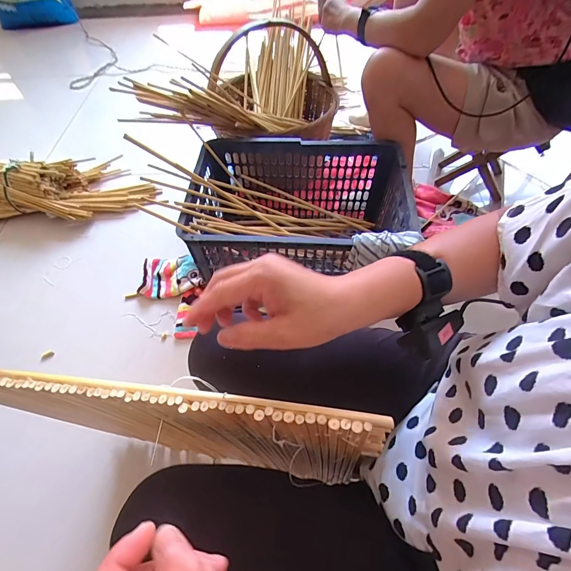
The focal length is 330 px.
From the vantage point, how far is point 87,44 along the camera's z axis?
1.763 metres

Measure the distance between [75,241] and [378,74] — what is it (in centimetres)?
94.8

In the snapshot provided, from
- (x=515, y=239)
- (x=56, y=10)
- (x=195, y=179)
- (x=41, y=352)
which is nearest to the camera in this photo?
(x=515, y=239)

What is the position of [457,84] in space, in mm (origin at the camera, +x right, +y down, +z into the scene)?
(359, -419, 683)

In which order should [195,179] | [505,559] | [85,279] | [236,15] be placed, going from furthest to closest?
1. [236,15]
2. [85,279]
3. [195,179]
4. [505,559]

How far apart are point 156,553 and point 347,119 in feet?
4.342

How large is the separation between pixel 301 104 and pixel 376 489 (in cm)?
103.1

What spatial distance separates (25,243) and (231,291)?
108.8 cm

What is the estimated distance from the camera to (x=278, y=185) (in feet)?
2.947

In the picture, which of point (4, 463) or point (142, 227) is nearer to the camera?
point (4, 463)

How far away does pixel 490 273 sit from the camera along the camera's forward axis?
12.59 inches

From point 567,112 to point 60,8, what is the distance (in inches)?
86.71

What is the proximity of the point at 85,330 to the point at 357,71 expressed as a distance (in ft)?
3.941

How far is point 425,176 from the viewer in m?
1.160

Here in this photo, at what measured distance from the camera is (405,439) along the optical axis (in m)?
0.357

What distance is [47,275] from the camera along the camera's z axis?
3.098 ft

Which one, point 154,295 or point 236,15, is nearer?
point 154,295

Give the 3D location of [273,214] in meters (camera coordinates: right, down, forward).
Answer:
(-0.031, -0.176, 0.817)

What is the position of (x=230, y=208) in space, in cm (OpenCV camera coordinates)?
(-12.5, -17.5, 74.6)

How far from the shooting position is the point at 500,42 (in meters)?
0.683

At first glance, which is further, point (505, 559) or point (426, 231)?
point (426, 231)

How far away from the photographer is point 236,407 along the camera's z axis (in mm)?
266

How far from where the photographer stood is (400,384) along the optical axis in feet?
1.307
